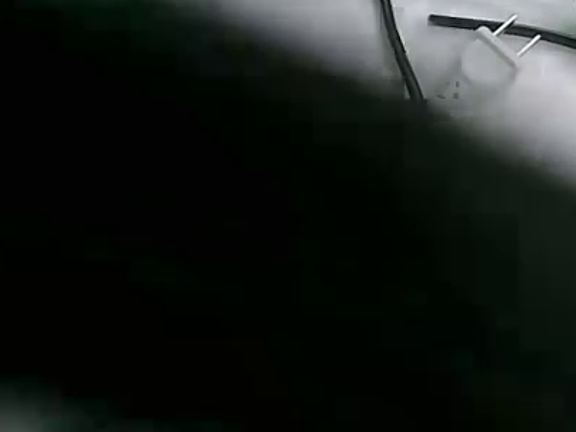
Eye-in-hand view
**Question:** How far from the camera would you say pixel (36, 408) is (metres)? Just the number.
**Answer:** 0.201

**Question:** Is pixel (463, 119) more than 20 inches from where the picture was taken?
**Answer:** Nope

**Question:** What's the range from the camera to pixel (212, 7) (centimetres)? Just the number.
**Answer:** 27.4

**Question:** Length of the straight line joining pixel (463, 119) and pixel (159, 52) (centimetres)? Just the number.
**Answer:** 12.5

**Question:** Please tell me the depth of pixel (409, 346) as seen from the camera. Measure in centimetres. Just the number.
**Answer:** 20.8

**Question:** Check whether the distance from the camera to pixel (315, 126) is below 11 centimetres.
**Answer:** Nope

